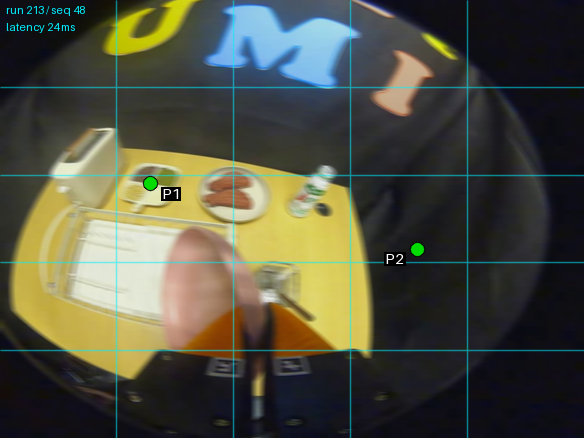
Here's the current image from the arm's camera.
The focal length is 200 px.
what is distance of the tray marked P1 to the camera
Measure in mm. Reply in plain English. Along the camera's viewing axis, the tray marked P1 is 451 mm out.
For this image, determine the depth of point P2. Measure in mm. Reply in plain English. From the viewpoint of this photo, point P2 is 713 mm away.
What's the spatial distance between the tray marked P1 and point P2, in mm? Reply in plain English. The direct distance between the tray marked P1 and point P2 works out to 996 mm.
